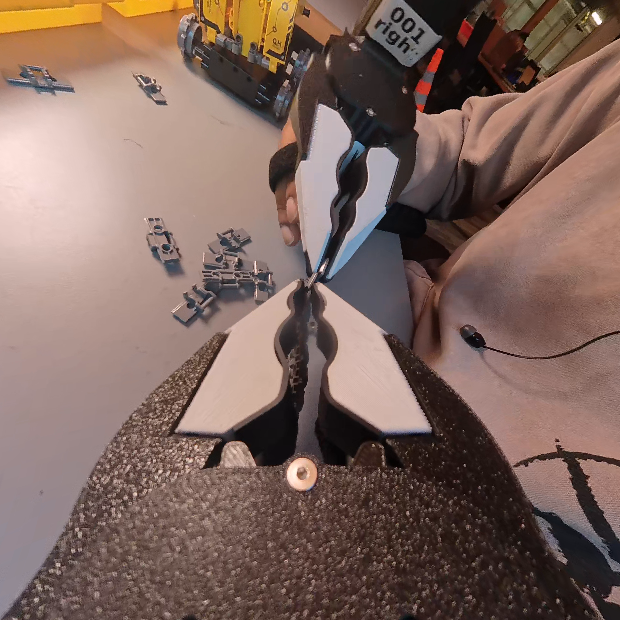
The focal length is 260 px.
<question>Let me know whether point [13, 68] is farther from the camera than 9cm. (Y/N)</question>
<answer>Y</answer>
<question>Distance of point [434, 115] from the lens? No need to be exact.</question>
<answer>32cm</answer>
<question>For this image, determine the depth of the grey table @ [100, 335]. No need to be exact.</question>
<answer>15cm</answer>
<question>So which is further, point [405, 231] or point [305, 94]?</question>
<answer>point [405, 231]</answer>
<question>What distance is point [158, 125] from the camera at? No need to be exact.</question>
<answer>24cm</answer>
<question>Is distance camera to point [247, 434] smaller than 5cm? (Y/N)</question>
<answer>N</answer>
